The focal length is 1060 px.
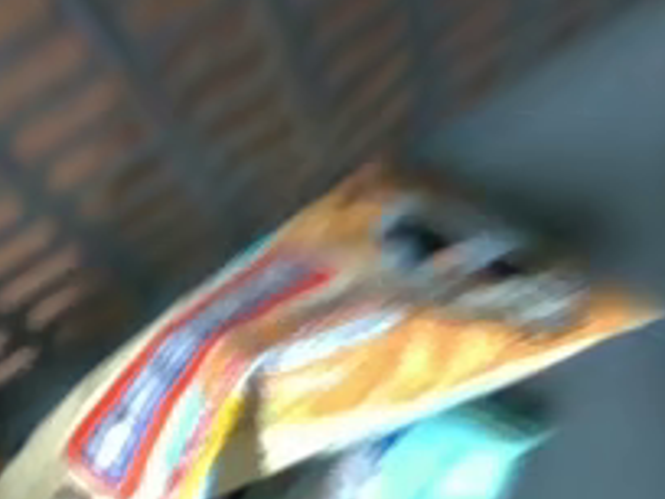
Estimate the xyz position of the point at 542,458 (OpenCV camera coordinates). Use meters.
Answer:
(0.070, 0.069, 0.346)

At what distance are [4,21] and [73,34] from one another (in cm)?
1.7

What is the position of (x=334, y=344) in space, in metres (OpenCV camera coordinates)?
(0.001, 0.024, 0.264)

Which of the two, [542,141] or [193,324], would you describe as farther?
[542,141]

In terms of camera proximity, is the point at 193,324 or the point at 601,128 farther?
the point at 601,128

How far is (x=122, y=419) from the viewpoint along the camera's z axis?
0.904 ft

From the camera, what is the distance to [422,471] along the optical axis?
0.988 feet

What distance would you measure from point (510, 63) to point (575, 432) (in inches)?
4.89

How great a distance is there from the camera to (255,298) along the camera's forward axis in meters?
0.29

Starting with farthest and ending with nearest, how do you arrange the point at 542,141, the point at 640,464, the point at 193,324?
1. the point at 542,141
2. the point at 640,464
3. the point at 193,324

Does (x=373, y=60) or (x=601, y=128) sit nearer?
(x=373, y=60)

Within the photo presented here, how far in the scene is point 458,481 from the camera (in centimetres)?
30.3

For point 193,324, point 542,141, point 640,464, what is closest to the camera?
point 193,324

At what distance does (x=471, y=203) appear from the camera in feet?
1.20

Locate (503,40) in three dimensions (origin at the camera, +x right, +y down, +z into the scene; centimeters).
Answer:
(5.4, -6.5, 33.2)

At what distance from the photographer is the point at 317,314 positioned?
0.28m

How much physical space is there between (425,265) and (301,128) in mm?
57

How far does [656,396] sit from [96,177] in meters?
0.20

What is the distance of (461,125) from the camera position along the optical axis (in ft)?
1.21

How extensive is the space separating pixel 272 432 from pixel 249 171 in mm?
90

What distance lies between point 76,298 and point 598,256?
0.17 m

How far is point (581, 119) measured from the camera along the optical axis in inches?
14.65

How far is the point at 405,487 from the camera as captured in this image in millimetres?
300
